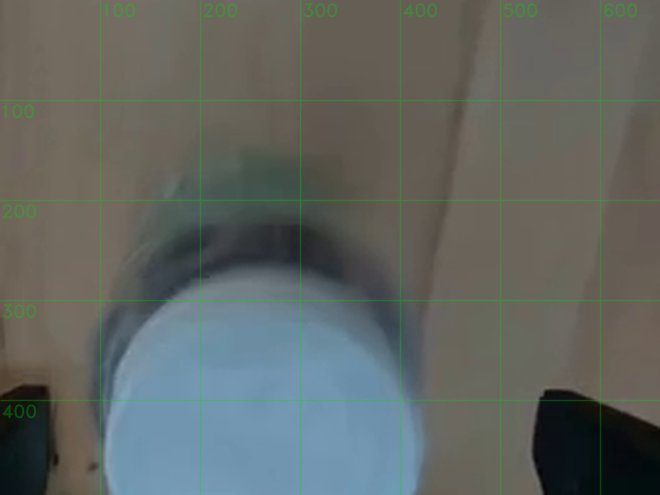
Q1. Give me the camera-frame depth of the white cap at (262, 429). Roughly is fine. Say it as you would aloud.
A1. twelve centimetres

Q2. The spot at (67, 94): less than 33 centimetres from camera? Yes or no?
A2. yes

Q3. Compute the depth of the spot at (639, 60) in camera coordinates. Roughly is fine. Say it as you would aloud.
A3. twenty-four centimetres

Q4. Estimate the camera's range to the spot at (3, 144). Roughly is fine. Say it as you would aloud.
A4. twenty-two centimetres

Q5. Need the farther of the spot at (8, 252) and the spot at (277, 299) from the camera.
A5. the spot at (8, 252)

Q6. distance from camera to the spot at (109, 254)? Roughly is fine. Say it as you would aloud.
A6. twenty-three centimetres

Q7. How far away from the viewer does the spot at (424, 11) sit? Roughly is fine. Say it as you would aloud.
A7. twenty-two centimetres

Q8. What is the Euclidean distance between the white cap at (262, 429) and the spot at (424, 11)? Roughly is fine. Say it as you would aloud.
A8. fourteen centimetres

